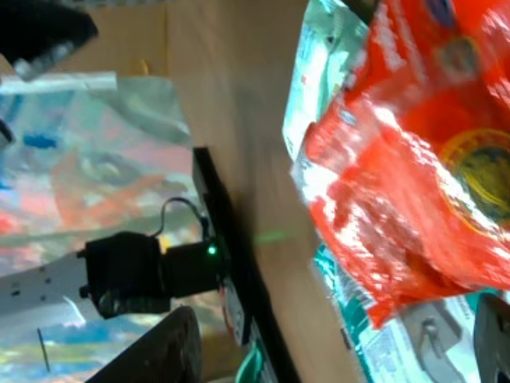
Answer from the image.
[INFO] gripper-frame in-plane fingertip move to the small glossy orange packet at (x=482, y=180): Right: 4.1 centimeters / up: 2.1 centimeters
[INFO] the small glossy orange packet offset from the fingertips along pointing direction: 3.4 centimeters
